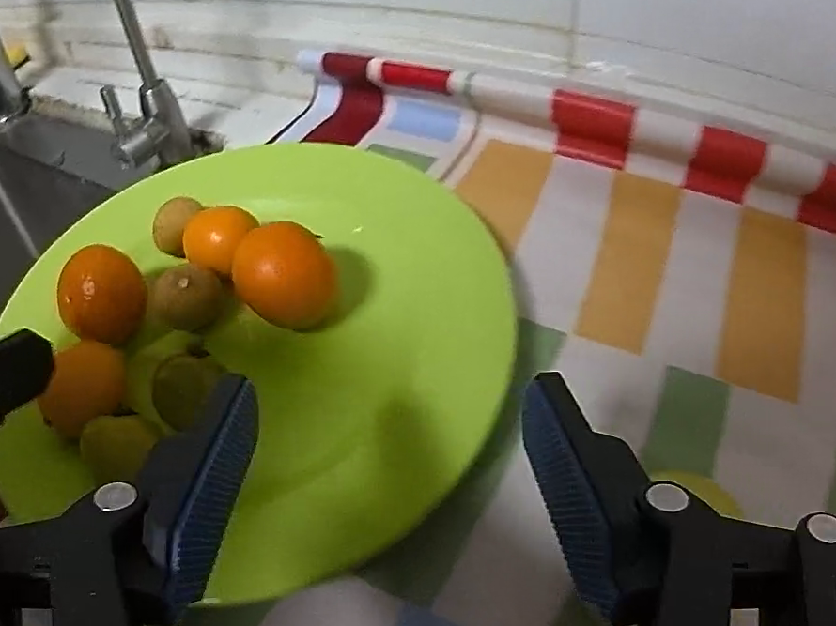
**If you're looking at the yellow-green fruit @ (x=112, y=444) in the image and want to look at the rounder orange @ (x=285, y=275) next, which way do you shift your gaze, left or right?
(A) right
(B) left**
(A)

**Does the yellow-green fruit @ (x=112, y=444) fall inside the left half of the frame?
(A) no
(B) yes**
(B)

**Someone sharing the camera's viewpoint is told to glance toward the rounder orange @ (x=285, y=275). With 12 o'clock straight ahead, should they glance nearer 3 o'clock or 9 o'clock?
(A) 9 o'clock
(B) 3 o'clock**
(A)

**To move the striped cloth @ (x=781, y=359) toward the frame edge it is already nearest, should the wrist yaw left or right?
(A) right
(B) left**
(B)

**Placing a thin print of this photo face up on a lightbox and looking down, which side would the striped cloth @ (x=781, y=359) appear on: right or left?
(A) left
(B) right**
(B)

